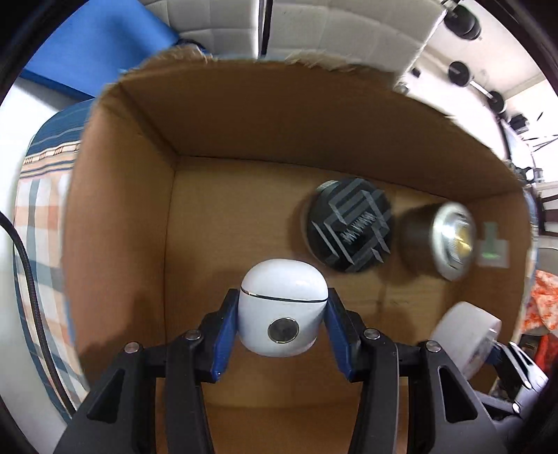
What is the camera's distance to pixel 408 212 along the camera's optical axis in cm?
18.4

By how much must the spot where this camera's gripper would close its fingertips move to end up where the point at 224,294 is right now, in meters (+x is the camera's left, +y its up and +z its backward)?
(0.046, -0.013, -0.037)

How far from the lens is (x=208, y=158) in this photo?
0.166 metres

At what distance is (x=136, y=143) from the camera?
0.097m

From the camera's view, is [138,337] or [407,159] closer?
[138,337]

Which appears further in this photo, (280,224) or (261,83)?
(280,224)

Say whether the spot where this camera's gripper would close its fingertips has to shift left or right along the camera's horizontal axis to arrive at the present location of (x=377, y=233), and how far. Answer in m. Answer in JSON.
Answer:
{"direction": "right", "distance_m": 0.077}

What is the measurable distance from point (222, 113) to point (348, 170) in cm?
11.9

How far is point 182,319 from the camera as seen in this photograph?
0.533 feet

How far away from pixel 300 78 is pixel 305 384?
0.780 feet

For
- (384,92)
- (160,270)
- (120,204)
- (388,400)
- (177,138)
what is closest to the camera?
(388,400)

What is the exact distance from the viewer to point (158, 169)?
0.133 meters

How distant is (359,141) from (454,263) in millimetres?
126

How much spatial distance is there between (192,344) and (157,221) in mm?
110

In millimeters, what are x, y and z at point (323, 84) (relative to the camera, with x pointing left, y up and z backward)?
(-19, 67, -76)

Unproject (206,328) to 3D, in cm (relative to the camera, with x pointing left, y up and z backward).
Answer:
(3.0, -3.7, -7.7)

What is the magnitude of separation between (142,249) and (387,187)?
216mm

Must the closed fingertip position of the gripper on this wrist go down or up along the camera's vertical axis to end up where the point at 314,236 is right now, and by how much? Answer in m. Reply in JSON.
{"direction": "up", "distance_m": 0.035}

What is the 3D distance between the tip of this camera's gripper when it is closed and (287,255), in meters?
0.048

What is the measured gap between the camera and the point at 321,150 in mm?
145

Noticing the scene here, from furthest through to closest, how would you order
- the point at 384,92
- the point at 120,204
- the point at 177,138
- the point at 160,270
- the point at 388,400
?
the point at 160,270 > the point at 177,138 > the point at 120,204 > the point at 384,92 > the point at 388,400

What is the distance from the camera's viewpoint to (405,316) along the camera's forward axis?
189 mm

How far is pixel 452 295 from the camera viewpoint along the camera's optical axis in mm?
198

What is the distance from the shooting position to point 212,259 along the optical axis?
0.167 m

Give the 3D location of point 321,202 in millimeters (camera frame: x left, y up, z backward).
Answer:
(-28, 24, -146)

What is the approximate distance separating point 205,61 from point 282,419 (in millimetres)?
268

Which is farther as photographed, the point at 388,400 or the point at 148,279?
the point at 148,279
